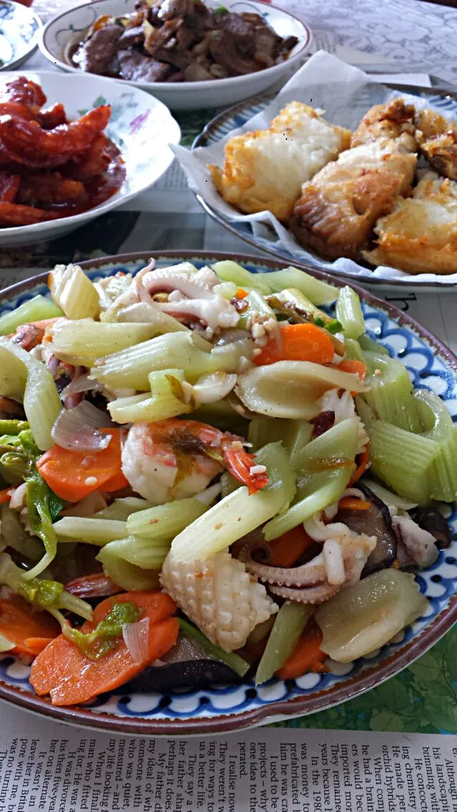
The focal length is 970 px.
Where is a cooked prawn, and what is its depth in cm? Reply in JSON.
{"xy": [183, 459], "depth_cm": 36.2}
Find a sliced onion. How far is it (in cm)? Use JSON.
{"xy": [81, 429], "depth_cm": 37.8}
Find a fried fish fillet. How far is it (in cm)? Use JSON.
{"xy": [278, 160], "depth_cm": 58.7}
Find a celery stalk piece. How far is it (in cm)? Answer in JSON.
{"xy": [168, 358], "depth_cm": 37.4}
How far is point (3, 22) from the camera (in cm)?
81.4
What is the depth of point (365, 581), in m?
0.355
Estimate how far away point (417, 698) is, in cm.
34.9
